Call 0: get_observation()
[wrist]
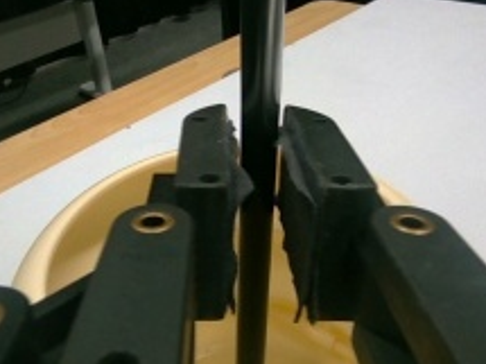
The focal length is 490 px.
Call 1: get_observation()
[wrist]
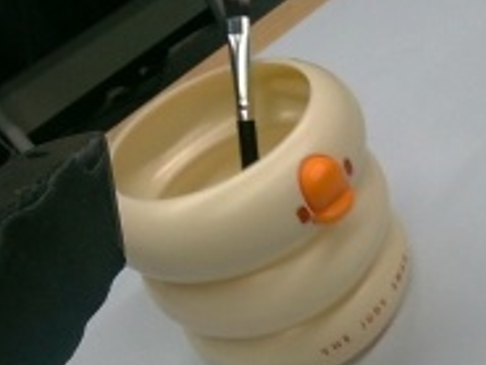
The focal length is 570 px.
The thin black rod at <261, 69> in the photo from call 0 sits 9.3 centimetres from the camera.
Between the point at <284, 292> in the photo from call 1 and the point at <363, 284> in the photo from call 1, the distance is 3.5 centimetres.
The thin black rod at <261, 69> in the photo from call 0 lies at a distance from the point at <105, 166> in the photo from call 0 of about 24.1 centimetres.
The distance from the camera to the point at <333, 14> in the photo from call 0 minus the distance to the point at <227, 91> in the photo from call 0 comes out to 19.9 centimetres.
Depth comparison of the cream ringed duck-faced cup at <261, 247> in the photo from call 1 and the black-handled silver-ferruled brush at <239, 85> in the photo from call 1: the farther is the black-handled silver-ferruled brush.
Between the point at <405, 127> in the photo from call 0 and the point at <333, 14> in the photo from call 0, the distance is 30.5 centimetres.
